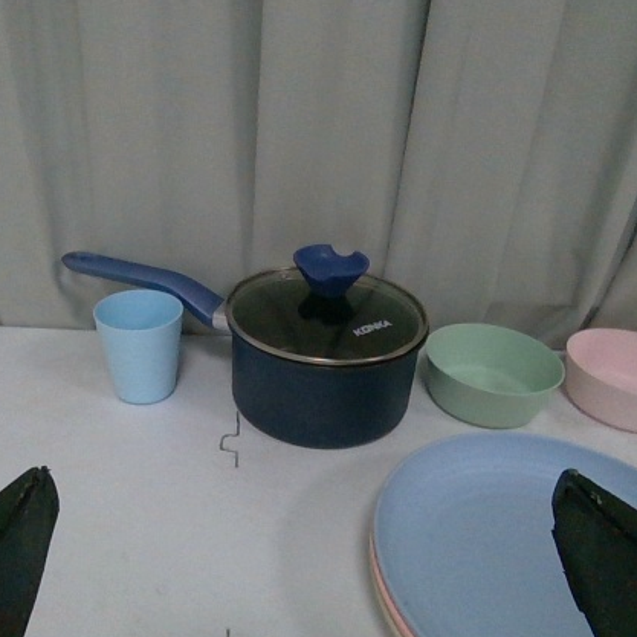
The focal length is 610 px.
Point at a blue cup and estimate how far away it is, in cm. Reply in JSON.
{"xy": [147, 370], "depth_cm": 52.7}
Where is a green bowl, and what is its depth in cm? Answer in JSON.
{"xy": [492, 375], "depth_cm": 59.2}
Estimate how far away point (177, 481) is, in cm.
47.1
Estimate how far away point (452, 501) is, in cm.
43.3
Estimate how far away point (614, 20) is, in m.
0.463
